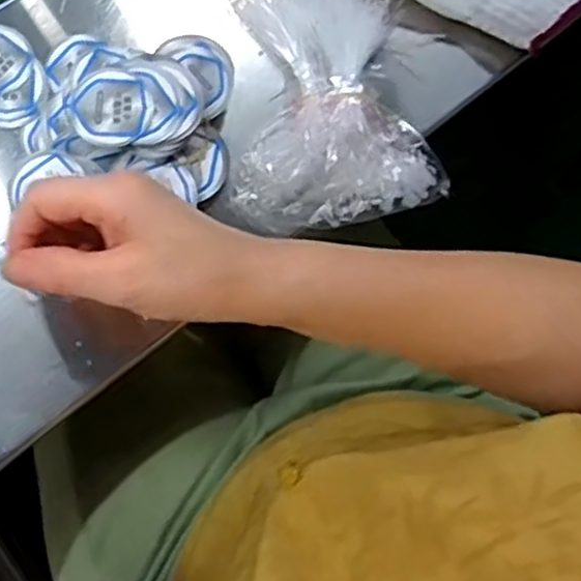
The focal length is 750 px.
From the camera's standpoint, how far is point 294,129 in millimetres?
458

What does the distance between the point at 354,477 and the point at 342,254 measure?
10.7 centimetres

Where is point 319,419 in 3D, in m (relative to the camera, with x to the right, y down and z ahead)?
(0.016, 0.084, 0.536)

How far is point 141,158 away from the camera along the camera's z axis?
0.429m

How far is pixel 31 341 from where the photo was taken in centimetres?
42.9

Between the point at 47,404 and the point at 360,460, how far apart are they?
17.4 cm

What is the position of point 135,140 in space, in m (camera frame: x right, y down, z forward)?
(-0.091, -0.088, 0.420)

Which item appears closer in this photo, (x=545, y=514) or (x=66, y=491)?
(x=545, y=514)

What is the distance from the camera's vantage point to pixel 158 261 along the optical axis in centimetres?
32.0

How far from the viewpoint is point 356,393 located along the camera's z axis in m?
0.564

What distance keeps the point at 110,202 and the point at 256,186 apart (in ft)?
0.505

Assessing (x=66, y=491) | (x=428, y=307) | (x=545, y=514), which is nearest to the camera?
(x=545, y=514)

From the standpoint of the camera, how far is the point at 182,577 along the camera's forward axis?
49.7 cm

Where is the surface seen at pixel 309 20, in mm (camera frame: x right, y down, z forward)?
(12, -179, 479)

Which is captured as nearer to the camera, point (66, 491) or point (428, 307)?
point (428, 307)

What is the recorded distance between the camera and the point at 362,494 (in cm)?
37.5

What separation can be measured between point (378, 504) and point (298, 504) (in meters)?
0.040

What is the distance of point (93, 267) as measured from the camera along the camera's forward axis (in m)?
0.321

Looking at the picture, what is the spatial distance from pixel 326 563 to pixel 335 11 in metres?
0.325

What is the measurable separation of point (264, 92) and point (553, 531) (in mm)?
306

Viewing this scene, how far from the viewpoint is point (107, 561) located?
526 millimetres

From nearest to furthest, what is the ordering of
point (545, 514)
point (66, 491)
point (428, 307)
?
point (545, 514)
point (428, 307)
point (66, 491)
